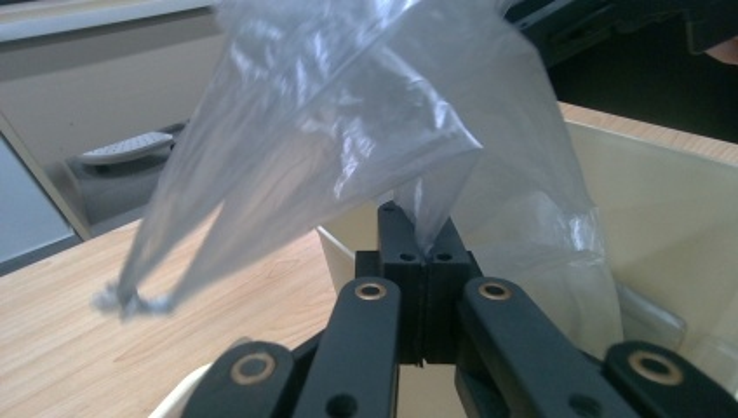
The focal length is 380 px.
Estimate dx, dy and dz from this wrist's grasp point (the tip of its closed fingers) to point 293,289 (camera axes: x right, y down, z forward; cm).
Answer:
(-7.5, 6.1, 20.7)

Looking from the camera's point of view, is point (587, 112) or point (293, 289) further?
point (587, 112)

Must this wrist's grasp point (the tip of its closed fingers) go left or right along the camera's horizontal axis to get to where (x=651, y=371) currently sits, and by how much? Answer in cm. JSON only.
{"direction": "right", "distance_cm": 3.1}

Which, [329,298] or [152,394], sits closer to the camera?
[152,394]

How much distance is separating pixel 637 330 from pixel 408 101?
21.6 cm

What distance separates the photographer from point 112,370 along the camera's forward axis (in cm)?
27.2

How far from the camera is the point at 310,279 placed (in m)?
0.328

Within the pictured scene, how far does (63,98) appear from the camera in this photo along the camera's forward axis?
3.678 ft

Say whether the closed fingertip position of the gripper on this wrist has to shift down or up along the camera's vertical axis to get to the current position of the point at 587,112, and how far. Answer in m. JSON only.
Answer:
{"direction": "up", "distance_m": 0.148}

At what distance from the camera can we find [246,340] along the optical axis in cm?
28.4

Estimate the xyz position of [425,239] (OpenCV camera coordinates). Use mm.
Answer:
(13, 8, 92)

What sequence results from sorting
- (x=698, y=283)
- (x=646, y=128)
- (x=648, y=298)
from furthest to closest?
(x=646, y=128) > (x=648, y=298) > (x=698, y=283)

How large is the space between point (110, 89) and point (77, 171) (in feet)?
2.680

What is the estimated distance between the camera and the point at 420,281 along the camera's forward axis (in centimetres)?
8.1

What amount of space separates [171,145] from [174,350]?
1.794m

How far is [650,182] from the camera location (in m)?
0.201

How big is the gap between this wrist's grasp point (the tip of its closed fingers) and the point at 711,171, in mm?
169

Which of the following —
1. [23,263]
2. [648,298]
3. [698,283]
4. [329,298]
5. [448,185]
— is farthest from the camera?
[23,263]

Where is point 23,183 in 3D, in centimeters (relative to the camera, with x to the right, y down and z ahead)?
(-104.7, -7.5, 113.2)

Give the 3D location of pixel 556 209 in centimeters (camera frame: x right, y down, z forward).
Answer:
(7.5, 0.1, 15.2)

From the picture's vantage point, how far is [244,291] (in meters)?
0.323

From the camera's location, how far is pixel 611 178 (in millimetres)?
216

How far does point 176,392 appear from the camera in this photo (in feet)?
0.787

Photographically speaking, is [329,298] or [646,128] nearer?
[329,298]

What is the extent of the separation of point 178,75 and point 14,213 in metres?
0.650

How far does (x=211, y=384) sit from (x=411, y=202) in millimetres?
69

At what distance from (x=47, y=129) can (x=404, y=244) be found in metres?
1.458
